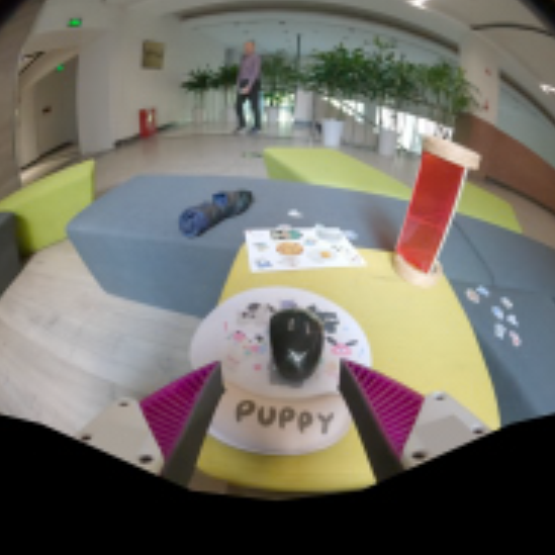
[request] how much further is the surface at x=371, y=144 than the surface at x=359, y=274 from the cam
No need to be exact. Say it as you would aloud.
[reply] three hundred seventy-seven centimetres
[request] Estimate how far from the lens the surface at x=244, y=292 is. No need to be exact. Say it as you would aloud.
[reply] thirty-nine centimetres
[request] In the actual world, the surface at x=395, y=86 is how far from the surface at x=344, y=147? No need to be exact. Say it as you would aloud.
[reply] one hundred thirty-seven centimetres
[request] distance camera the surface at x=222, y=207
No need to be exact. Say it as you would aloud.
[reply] sixty-five centimetres
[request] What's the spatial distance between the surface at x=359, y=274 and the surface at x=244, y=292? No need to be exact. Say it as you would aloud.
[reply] twenty centimetres
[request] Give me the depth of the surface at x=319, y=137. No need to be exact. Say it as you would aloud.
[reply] four hundred twenty-four centimetres
